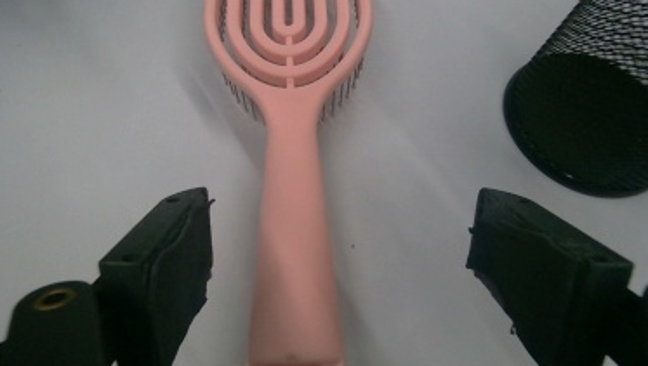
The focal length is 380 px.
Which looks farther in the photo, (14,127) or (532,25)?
(532,25)

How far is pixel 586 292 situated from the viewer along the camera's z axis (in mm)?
66

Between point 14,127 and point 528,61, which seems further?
point 528,61

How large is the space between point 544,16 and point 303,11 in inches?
6.20

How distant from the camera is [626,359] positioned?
0.064m

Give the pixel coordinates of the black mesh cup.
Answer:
(600,108)

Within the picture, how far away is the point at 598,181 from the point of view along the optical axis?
17.4cm

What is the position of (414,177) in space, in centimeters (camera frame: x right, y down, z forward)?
(4.1, -0.2, 17.4)

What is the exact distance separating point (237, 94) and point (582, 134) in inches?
6.53

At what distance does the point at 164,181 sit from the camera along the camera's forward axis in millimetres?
160

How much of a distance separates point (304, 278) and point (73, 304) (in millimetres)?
68

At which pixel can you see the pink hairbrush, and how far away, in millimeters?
(294, 238), 123 millimeters

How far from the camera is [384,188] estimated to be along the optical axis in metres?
0.170

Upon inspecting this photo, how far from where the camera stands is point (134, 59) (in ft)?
0.611

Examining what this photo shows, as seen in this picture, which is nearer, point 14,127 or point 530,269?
point 530,269

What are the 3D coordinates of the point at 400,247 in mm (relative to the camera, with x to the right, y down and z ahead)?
(32, 27, 159)

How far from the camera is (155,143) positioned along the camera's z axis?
0.550ft

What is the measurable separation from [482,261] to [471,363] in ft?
0.238

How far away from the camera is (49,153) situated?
0.525 feet
